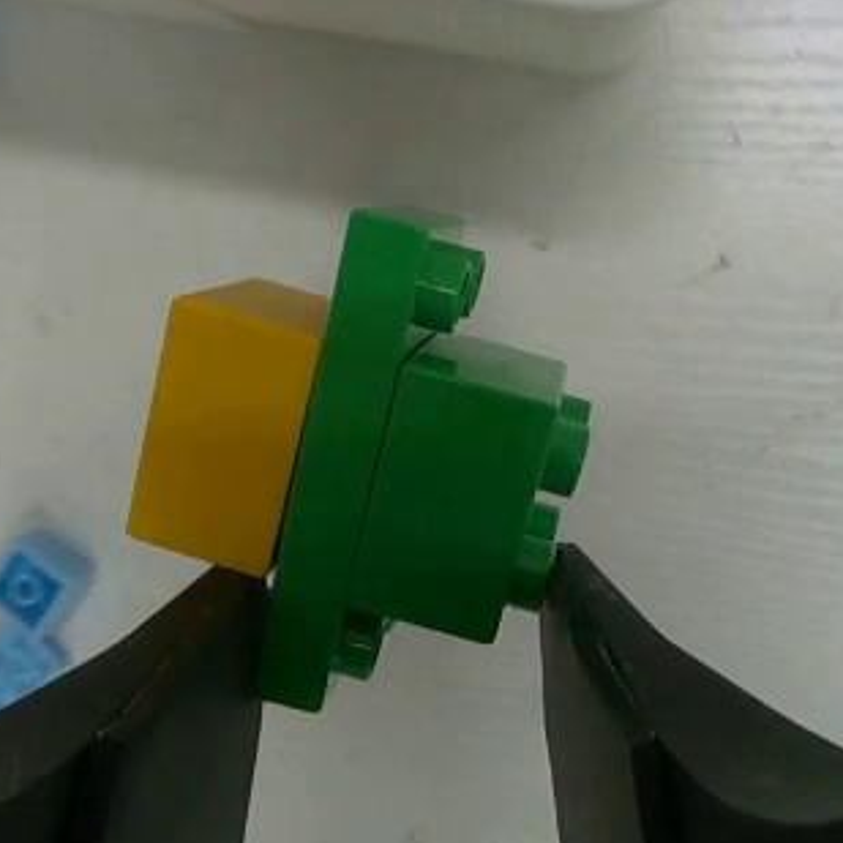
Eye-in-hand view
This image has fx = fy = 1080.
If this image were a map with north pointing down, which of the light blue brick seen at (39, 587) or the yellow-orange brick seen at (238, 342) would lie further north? the light blue brick
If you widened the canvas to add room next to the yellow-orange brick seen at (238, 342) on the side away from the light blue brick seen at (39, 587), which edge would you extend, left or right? right
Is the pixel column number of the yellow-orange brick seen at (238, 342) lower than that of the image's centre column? yes
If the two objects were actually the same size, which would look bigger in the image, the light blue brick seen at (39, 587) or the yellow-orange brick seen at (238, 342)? the yellow-orange brick
